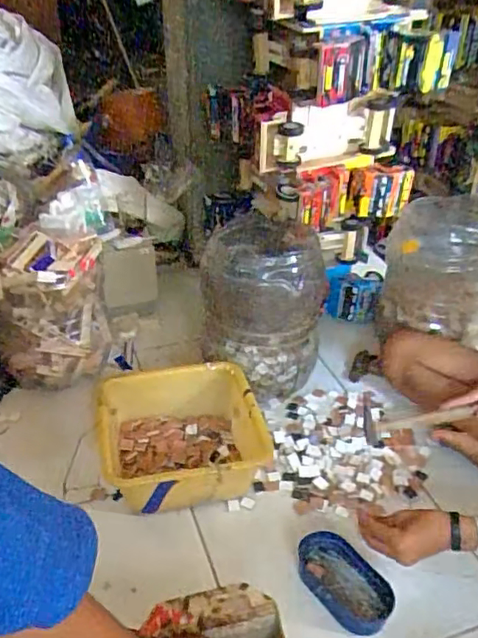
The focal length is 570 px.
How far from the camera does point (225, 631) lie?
624mm

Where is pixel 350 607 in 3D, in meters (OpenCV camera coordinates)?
(0.158, 0.410, 0.800)

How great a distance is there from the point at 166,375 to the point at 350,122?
2.060 feet

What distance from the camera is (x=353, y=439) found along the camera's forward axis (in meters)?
1.07

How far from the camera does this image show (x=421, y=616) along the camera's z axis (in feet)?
2.59

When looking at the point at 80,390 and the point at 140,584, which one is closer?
the point at 140,584

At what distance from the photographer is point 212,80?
4.425ft

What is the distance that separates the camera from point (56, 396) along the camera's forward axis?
1163mm

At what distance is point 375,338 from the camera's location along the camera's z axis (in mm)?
1293

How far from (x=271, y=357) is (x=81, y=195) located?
0.58m

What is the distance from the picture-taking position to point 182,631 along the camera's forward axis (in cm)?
61.5

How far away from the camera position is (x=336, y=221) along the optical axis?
1305 mm

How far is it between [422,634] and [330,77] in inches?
35.64

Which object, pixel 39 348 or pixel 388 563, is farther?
pixel 39 348

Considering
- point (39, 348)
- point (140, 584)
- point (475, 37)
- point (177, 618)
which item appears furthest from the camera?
point (475, 37)

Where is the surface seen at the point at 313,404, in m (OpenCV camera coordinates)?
(0.150, 0.174, 1.151)

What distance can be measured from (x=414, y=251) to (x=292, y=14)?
1.647 feet

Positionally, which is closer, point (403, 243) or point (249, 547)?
point (249, 547)

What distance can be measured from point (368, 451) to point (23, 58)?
1.17m

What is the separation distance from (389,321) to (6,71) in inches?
40.85

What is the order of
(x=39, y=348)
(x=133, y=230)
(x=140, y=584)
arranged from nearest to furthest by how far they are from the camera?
(x=140, y=584)
(x=39, y=348)
(x=133, y=230)

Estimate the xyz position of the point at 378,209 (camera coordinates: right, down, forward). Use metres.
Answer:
(0.300, -0.235, 1.249)

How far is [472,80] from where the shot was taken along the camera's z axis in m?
1.64
